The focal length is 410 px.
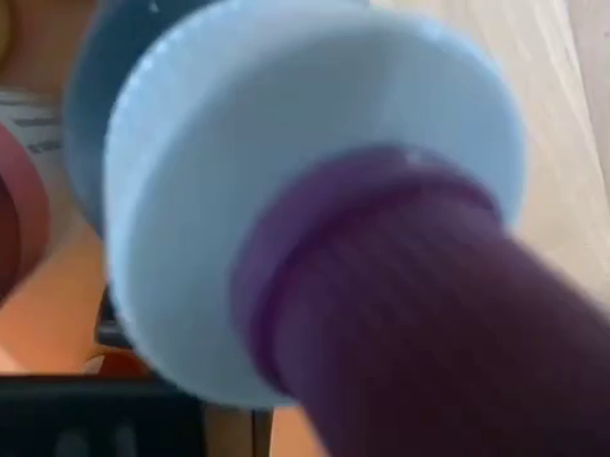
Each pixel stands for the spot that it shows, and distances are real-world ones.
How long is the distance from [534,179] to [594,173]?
0.91 inches

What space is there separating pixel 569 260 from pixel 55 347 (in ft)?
0.584

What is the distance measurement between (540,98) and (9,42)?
0.501 ft

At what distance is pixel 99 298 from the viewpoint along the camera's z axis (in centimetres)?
11.8

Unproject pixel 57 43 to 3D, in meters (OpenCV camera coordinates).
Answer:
(-0.062, -0.046, 0.098)

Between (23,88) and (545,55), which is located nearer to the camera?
(23,88)

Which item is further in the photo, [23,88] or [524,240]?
[524,240]

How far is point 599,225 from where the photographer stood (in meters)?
0.154

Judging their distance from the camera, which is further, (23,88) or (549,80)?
(549,80)

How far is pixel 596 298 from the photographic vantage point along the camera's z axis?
6.46 inches

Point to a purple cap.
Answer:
[381, 241]

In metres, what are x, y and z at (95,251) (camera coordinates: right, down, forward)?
(-0.060, 0.007, 0.114)

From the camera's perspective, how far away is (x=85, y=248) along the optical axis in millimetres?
113

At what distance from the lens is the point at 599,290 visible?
6.41 inches

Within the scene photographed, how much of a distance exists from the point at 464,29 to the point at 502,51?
14 millimetres

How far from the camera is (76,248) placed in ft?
0.370

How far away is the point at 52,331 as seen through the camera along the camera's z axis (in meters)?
0.118

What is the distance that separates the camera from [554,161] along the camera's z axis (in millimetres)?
142
